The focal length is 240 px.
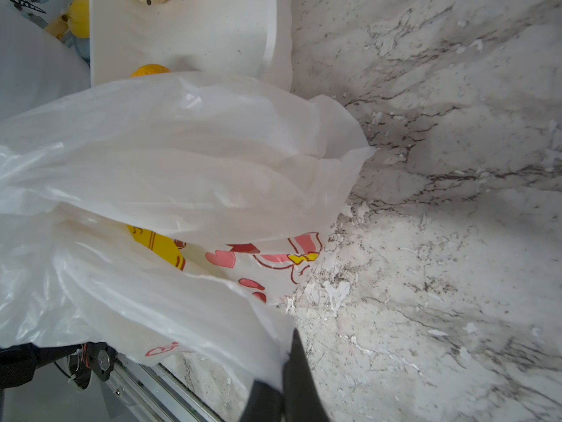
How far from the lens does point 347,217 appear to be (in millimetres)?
215

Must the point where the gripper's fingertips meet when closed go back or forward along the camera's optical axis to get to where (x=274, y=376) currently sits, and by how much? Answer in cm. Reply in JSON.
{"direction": "back", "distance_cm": 2.6}

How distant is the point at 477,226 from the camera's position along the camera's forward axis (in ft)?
0.580

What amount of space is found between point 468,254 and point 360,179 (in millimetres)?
95

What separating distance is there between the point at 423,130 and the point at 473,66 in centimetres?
5.1

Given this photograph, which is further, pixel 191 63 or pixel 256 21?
pixel 191 63

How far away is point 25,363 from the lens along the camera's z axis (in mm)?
319

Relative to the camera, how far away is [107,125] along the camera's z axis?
8.6 centimetres

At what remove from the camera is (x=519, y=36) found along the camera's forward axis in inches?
6.54

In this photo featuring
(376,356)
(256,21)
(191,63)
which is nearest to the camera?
(376,356)

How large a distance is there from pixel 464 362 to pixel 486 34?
0.225m

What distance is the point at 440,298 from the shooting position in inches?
7.33

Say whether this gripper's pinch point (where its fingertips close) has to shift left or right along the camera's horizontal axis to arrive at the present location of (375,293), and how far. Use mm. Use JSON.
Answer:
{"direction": "right", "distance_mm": 83}

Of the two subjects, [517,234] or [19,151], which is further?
[517,234]

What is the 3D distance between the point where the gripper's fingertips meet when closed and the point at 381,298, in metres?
0.141

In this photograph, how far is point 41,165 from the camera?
80 mm

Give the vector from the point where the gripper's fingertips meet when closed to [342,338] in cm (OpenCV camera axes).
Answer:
(5.8, 5.8, 12.3)

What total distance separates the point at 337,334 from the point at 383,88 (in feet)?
0.681

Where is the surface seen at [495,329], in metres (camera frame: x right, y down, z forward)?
(0.153, 0.079, 0.172)

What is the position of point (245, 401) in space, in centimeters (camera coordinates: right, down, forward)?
(-4.0, 19.9, 26.5)

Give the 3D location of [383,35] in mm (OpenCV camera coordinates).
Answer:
(88, -140, 203)

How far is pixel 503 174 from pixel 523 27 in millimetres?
95

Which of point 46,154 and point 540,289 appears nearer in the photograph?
point 46,154

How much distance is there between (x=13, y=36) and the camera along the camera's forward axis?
308 millimetres

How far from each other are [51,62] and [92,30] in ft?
0.500

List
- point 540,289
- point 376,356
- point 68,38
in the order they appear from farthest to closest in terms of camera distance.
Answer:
point 68,38 → point 376,356 → point 540,289

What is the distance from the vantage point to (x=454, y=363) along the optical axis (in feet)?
0.599
